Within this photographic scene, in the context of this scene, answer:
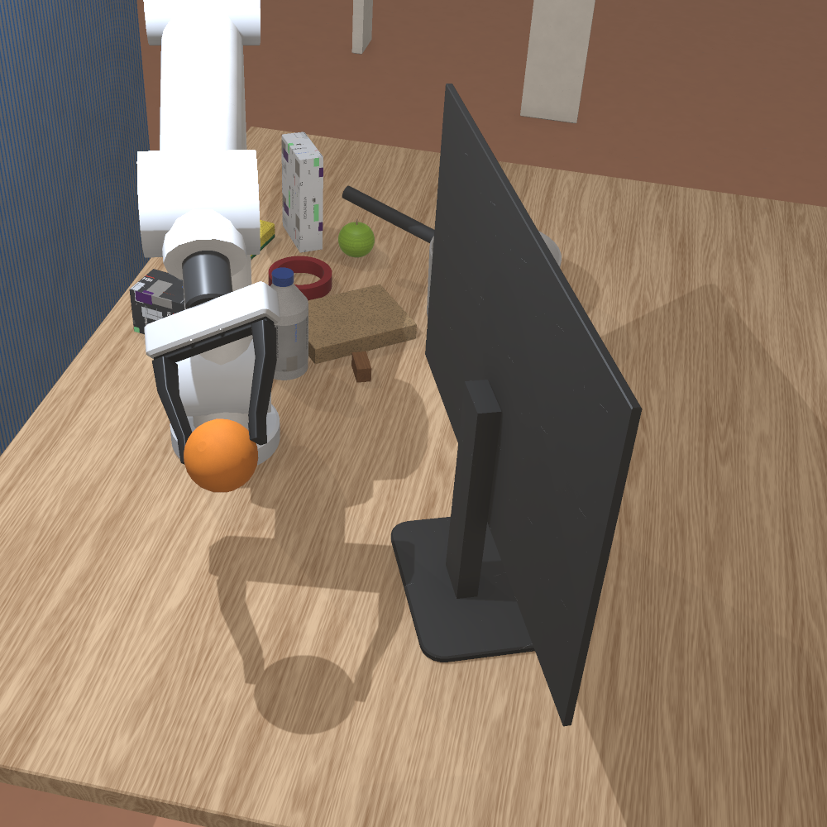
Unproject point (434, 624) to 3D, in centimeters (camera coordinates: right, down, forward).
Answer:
(2.4, 23.6, 130.6)

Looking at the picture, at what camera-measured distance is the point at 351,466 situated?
1527mm

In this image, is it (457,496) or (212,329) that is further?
(457,496)

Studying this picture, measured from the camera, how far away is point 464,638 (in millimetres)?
1293

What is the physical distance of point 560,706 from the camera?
3.515 feet

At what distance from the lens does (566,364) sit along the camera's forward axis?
0.974 meters

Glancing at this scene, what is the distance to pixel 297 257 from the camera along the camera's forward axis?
1891 mm

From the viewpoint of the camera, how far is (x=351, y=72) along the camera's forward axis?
4.556m

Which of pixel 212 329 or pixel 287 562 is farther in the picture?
pixel 287 562

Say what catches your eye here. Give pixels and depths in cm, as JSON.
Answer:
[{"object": "box", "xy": [302, 191], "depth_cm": 188.2}]

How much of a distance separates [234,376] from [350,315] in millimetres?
362

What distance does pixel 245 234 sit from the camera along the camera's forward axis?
117.7cm

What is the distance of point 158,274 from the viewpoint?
1730 millimetres

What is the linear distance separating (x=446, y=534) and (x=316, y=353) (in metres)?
0.400

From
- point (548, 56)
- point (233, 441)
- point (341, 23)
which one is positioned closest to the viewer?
point (233, 441)

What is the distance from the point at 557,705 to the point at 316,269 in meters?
0.995

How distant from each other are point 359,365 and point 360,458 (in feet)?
0.584

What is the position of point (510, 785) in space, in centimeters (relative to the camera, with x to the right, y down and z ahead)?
(9.7, 36.9, 115.9)
